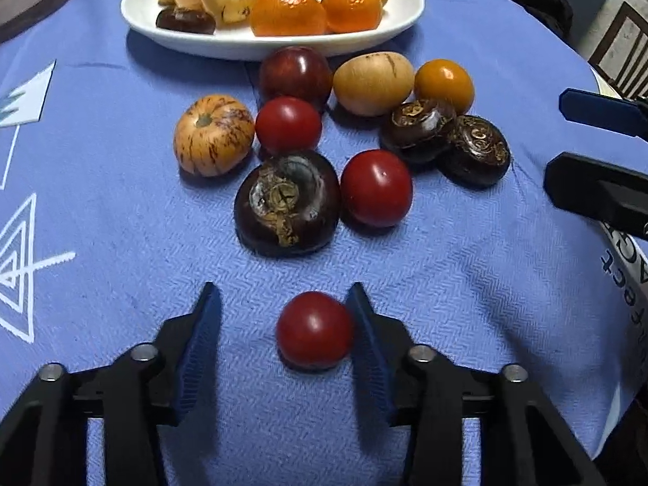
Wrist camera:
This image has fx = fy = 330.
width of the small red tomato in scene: 0.026 meters
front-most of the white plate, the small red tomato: The small red tomato
